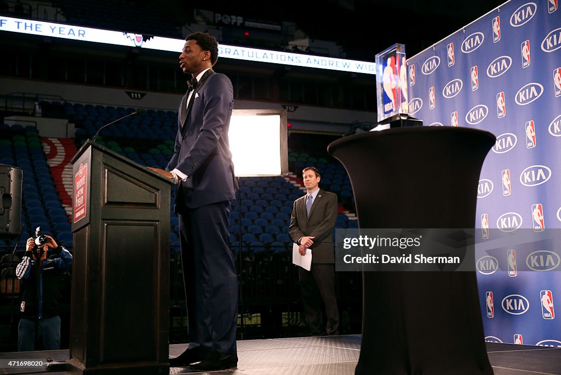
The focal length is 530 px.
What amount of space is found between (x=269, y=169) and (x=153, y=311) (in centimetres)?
208

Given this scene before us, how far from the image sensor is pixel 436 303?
1.29 m

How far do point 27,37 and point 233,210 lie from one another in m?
6.81

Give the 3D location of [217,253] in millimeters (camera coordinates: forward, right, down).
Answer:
(2010, -240, 253)

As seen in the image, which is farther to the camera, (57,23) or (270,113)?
(57,23)

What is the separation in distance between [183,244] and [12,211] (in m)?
1.24

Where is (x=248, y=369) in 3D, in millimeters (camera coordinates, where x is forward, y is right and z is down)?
(2008, -120, 692)

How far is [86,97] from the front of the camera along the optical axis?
44.7ft

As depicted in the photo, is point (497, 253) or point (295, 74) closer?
point (497, 253)

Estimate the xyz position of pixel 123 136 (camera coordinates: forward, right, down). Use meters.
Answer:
(11.52, -3.43, -1.11)

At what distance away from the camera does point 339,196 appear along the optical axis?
468 inches

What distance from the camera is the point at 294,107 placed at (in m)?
15.5

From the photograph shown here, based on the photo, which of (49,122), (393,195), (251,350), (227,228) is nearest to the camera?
(393,195)

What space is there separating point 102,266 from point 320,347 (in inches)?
59.3

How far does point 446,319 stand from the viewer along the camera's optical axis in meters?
1.29

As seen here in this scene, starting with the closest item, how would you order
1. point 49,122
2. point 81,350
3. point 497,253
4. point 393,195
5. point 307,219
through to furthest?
point 393,195 < point 81,350 < point 497,253 < point 307,219 < point 49,122

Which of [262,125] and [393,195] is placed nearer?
[393,195]

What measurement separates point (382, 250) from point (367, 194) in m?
0.15

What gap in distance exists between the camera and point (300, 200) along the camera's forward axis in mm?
4535

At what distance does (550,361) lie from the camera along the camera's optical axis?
2.12 m

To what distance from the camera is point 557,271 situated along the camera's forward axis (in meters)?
3.27

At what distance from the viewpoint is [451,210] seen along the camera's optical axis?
4.30 feet

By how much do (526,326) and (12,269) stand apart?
16.0 feet
